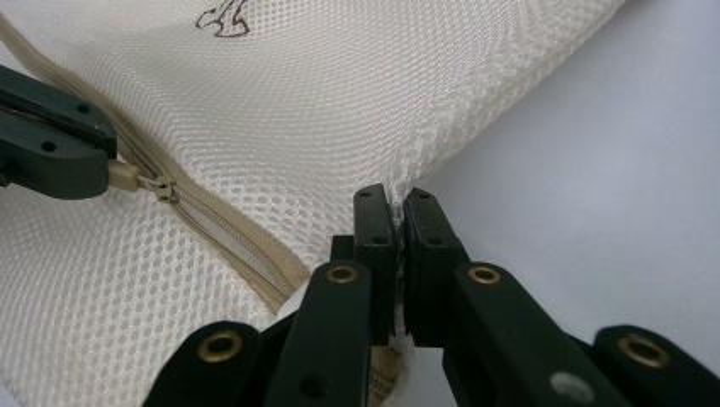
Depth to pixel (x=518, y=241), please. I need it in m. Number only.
0.133
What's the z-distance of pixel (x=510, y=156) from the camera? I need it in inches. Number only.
5.9
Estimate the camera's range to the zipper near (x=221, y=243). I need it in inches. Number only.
4.1
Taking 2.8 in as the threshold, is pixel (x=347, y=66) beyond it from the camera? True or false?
True
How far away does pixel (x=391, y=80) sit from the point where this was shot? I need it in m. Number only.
0.162
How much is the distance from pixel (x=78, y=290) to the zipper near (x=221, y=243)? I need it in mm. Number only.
47
